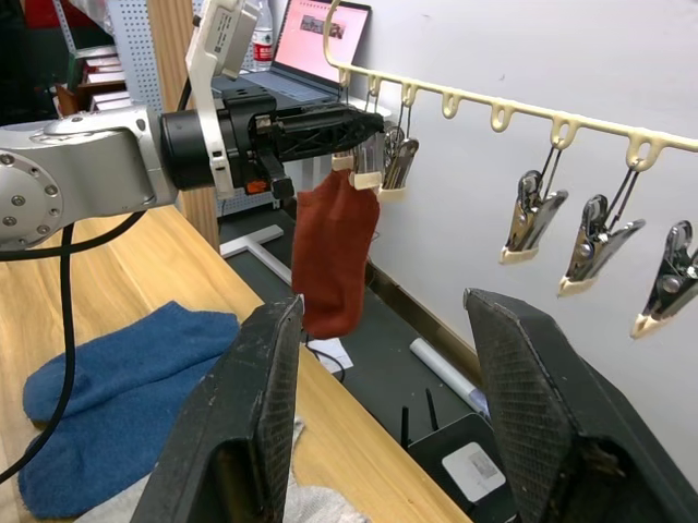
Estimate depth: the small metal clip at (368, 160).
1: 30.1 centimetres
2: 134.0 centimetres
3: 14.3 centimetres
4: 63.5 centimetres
1
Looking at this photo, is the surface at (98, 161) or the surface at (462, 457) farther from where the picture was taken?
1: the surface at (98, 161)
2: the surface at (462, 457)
2
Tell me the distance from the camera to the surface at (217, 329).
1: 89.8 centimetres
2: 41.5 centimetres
2
